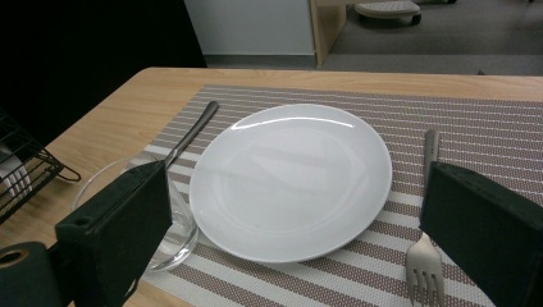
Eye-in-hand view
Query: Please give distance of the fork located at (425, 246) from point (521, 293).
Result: Taking depth into account, the fork located at (425, 246) and point (521, 293) are 6.6 inches apart.
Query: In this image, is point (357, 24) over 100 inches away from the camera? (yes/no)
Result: No.
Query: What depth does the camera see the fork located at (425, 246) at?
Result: The z-distance from the camera to the fork located at (425, 246) is 8.4 inches.
